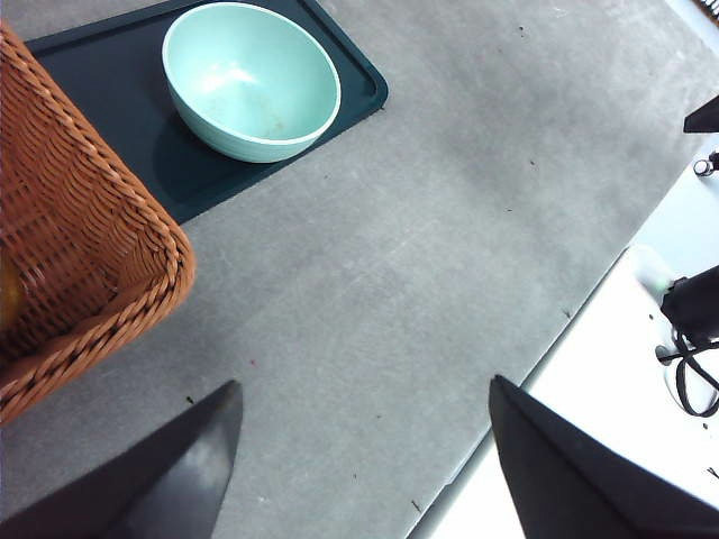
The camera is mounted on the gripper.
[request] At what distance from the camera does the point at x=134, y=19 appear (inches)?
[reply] around 15.5 inches
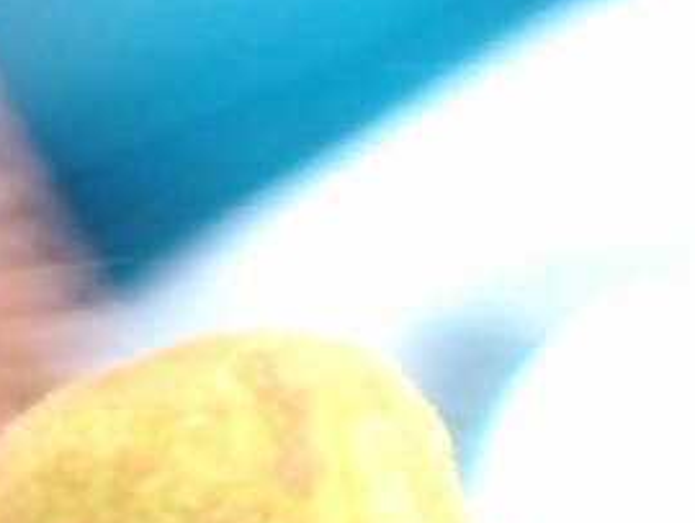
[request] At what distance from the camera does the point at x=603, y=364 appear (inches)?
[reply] around 12.2 inches
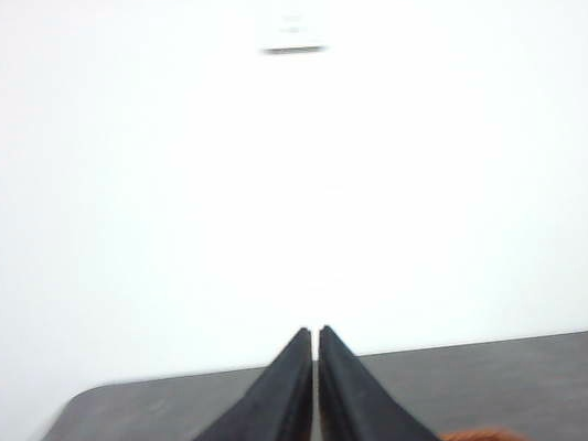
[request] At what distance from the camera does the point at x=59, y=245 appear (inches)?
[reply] around 27.7 inches
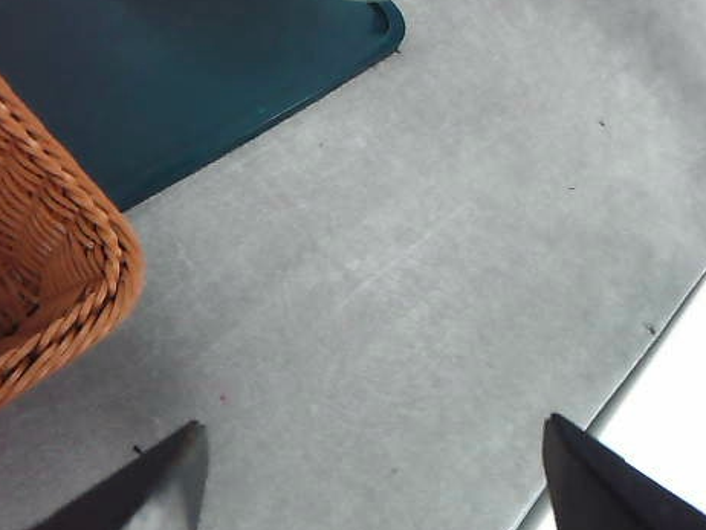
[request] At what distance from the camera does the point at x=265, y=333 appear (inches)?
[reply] around 13.8 inches
